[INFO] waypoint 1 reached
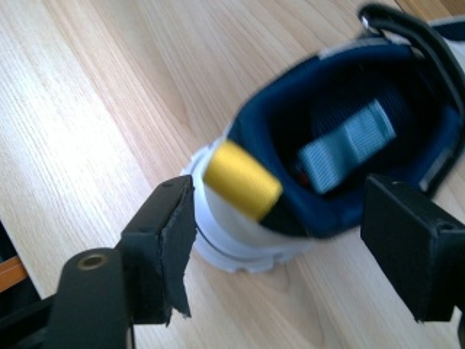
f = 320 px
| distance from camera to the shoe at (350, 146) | 6.1 inches |
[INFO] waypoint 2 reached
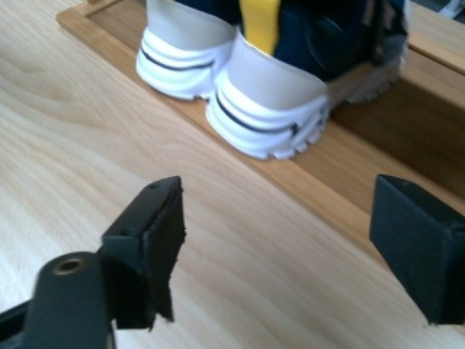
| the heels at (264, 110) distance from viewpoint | 8.2 inches |
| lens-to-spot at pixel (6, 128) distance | 10.5 inches |
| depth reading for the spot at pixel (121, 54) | 11.6 inches |
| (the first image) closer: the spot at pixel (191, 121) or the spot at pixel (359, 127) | the spot at pixel (359, 127) |
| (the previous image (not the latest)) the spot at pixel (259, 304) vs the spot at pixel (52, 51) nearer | the spot at pixel (259, 304) |
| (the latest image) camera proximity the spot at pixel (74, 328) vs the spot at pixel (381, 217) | the spot at pixel (74, 328) |
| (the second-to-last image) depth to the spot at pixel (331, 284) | 7.4 inches |
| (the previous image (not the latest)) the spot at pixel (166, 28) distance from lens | 8.6 inches |
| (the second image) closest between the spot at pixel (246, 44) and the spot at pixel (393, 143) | the spot at pixel (246, 44) |
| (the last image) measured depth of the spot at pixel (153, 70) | 9.8 inches |
